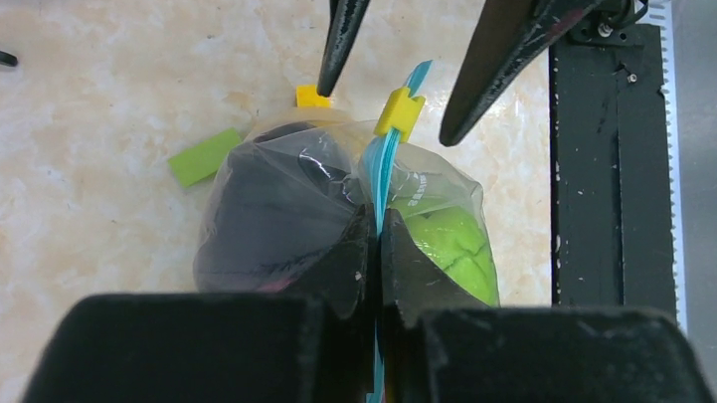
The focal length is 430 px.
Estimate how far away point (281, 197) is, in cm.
15.9
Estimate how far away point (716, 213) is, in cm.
41.0
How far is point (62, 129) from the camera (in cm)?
32.4
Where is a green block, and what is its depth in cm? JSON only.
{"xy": [193, 164], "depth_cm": 32.3}
